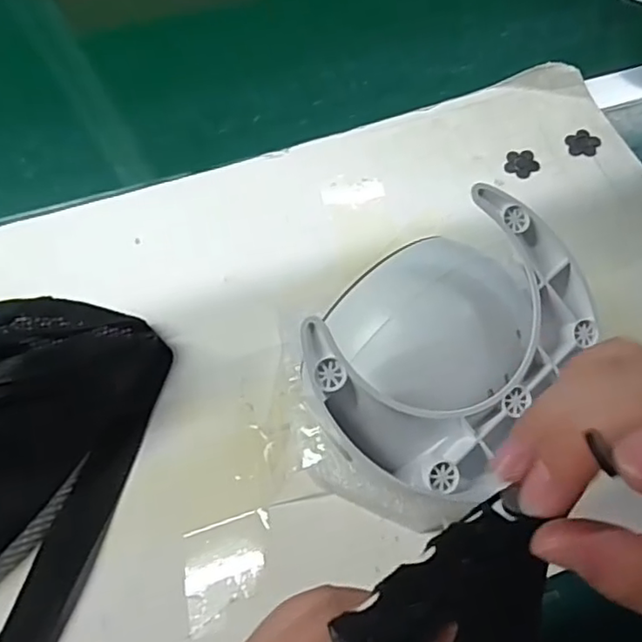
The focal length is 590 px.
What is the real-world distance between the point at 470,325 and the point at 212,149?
0.877 metres

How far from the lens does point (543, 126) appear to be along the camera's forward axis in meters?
0.431

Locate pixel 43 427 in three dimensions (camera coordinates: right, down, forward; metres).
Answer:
(-0.146, 0.055, 0.360)

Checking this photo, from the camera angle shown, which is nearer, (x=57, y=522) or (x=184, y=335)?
(x=57, y=522)

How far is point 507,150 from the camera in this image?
0.429 metres

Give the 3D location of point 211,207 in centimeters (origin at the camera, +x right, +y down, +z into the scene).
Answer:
(-7.9, -8.8, 46.3)

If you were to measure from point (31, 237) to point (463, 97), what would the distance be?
13.73 inches

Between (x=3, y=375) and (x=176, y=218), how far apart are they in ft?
0.569

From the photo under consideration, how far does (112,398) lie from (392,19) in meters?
0.833

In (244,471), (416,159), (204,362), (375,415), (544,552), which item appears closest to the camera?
(544,552)

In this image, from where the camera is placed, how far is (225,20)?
0.938 metres

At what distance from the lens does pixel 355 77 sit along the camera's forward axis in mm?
515

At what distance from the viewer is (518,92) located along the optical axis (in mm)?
450

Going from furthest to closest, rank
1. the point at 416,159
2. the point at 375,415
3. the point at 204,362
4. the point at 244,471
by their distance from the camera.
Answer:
1. the point at 416,159
2. the point at 204,362
3. the point at 244,471
4. the point at 375,415

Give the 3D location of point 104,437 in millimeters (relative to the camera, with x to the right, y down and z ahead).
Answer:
(-118, 64, 370)

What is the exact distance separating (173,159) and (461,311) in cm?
86.5

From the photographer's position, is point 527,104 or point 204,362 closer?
point 204,362

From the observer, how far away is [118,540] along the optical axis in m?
0.350

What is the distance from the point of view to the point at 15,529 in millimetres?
359

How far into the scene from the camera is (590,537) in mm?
155

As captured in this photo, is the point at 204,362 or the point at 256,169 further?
the point at 256,169

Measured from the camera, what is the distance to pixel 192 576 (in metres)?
0.331

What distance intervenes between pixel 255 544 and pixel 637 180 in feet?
1.131
